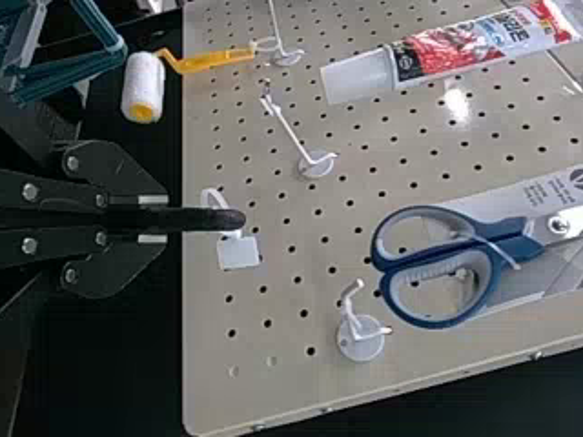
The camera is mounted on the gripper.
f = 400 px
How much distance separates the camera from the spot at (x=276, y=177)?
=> ~38.2 centimeters
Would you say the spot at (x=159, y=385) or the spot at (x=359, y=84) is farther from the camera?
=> the spot at (x=159, y=385)
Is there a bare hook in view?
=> yes
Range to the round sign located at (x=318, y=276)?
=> I'd need a view that shows the round sign, and this one doesn't.
